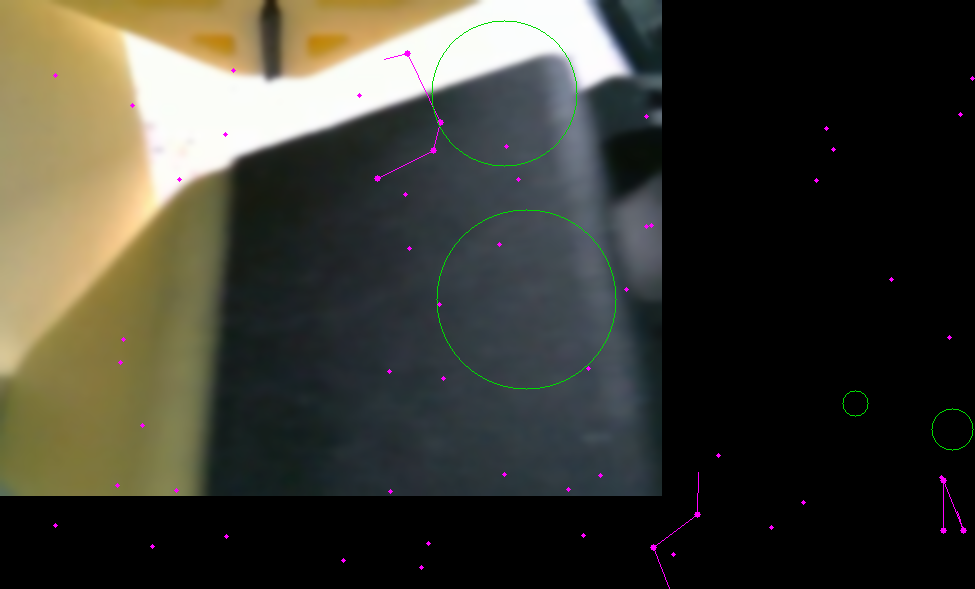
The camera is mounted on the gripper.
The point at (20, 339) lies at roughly 7.8 cm from the camera.
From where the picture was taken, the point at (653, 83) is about 6.9 cm away.
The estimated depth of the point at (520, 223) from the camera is 5.0 cm.
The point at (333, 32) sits 7.7 cm from the camera.
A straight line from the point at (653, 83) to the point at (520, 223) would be 3.0 cm long.
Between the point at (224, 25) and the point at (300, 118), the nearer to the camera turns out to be the point at (224, 25).
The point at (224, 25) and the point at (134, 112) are 3.5 cm apart.
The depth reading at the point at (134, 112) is 10.2 cm.
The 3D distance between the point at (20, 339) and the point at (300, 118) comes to 7.5 cm.
